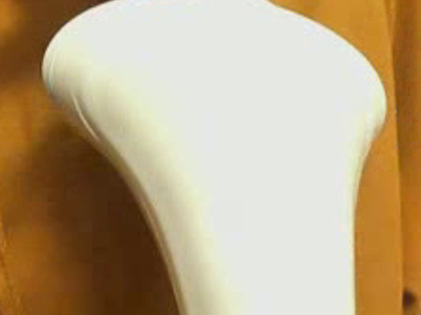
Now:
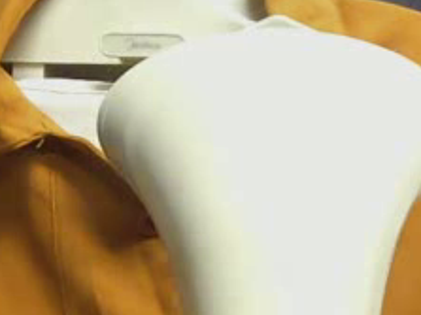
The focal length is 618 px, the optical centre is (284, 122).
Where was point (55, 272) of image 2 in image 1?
out of view
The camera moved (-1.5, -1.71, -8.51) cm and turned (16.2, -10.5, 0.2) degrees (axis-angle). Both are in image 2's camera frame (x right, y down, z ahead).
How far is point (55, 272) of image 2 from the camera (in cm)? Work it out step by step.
Same point in image 1: out of view, so can't triangulate
Estimated depth ~ 27.2 cm
